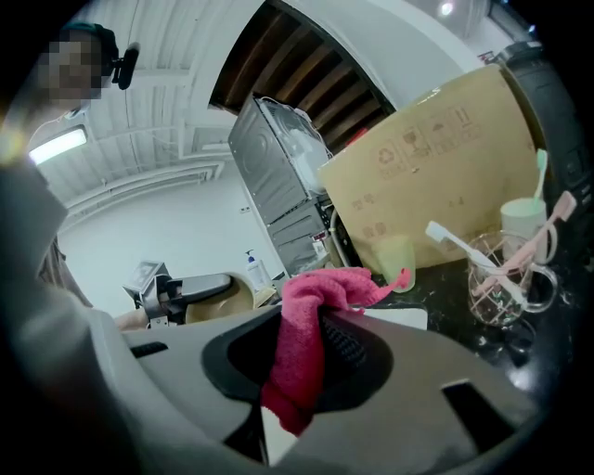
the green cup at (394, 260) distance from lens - 0.230 m.
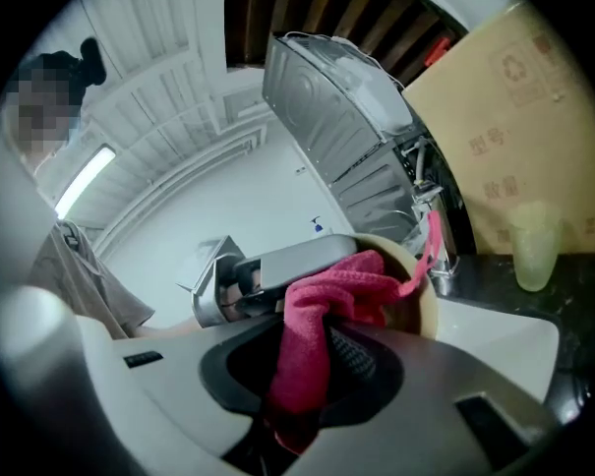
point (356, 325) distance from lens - 0.078 m.
